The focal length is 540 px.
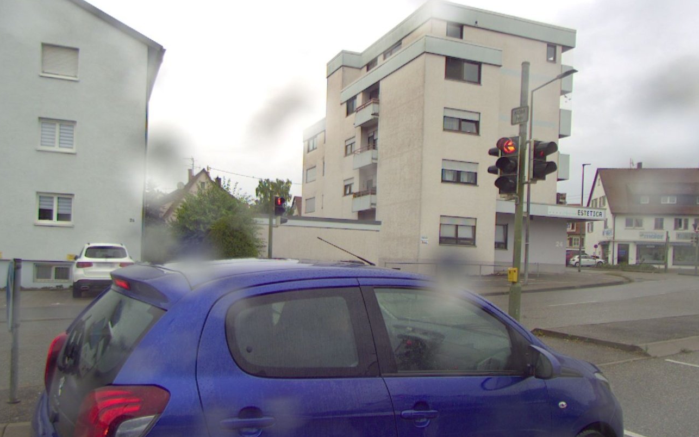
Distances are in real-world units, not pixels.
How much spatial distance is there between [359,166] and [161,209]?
4013 centimetres

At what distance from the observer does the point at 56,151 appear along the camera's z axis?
18823mm

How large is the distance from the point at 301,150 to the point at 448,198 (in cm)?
2431

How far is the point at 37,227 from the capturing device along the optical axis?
1840 centimetres

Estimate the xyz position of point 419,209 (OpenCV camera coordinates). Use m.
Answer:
(3.75, -0.46, 30.08)

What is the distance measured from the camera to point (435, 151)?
30651 millimetres

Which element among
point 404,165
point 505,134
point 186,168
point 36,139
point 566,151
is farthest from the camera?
point 186,168

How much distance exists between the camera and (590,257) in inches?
2830

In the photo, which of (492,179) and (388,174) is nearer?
(492,179)

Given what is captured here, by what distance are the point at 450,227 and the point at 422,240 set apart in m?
2.09

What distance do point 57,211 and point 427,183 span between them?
18823 millimetres

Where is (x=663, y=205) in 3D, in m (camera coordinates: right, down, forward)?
(38.85, -1.37, 71.98)

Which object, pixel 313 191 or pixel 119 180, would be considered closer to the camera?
pixel 119 180

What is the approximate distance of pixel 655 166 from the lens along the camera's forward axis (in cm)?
7683

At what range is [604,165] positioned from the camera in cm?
7771

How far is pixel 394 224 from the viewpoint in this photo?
3195 cm

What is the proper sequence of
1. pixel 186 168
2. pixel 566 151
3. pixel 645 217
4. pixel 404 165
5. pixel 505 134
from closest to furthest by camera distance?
pixel 505 134 < pixel 404 165 < pixel 566 151 < pixel 186 168 < pixel 645 217

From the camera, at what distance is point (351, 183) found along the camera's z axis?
3747 centimetres

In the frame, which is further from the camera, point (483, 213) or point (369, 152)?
point (369, 152)

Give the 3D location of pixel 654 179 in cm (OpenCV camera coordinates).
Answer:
(3930, -471, 7518)

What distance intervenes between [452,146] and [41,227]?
2151 cm

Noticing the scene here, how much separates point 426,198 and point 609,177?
54895mm

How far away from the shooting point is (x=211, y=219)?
17173 millimetres
